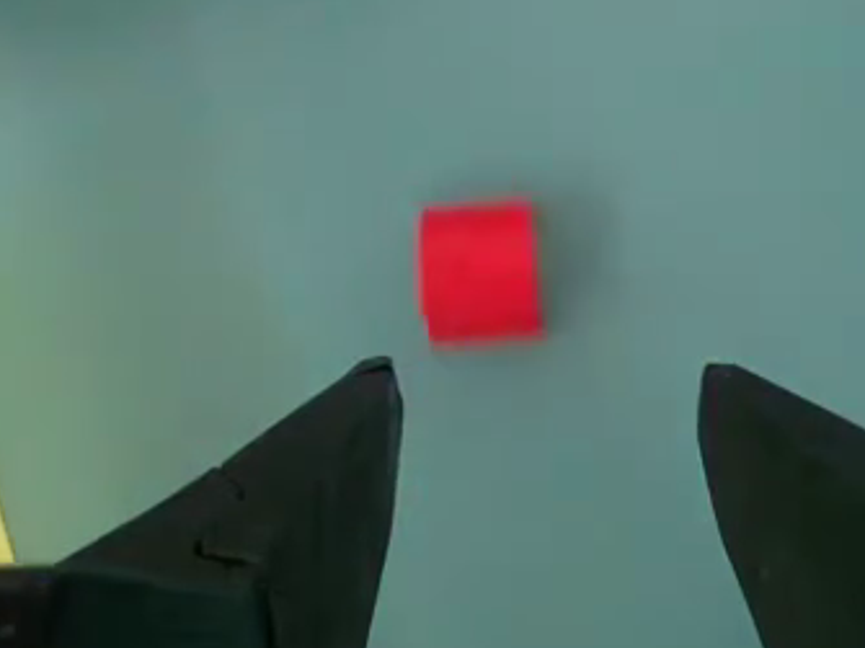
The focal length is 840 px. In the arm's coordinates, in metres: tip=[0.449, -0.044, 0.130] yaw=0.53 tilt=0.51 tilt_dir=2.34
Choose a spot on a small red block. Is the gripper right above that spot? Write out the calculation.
Small red block: at (481, 269)
Where the gripper would land: (572, 384)
Gap right in the image ≈ -0.021 m
Gap up in the image ≈ 0.027 m
Image right, in the arm's axes = (cos(yaw), sin(yaw)) = (cos(0.53), sin(0.53)) = (0.863, 0.506)
Image up, in the arm's axes = (-sin(yaw), cos(yaw)) = (-0.506, 0.863)
Move = gap right × image right + gap up × image up = -0.021 × (0.863, 0.506) + 0.027 × (-0.506, 0.863) = (-0.032, 0.013) m
Target = tip + move = (0.449, -0.044) + (-0.032, 0.013) = (0.417, -0.031) m
Distance to move = √((-0.032)² + 0.013²) = 0.035 m
Lined up (within 0.02 m)? 0.035 ≥ 0.02, so no
